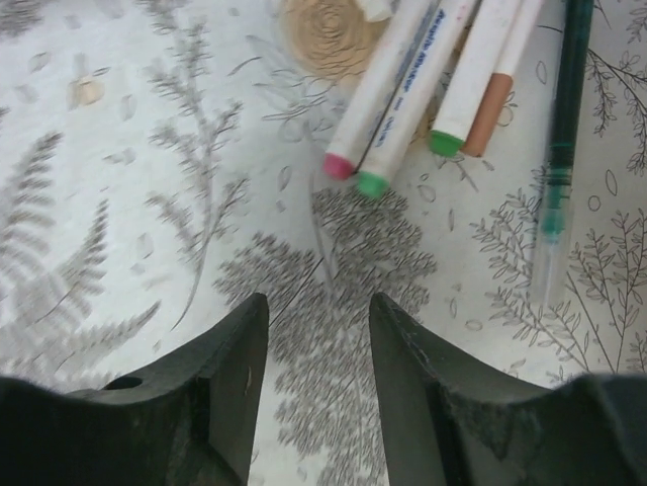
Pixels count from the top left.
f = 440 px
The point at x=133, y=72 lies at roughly 15.8 centimeters from the camera.
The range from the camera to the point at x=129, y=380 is 7.6 centimeters.
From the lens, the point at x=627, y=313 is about 19.4 centimeters away.
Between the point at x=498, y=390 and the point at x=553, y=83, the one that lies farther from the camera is the point at x=553, y=83.
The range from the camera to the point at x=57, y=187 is 15.9 centimeters.
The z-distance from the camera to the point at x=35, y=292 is 16.2 centimeters.
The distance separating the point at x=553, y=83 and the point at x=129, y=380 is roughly 18.6 centimeters.
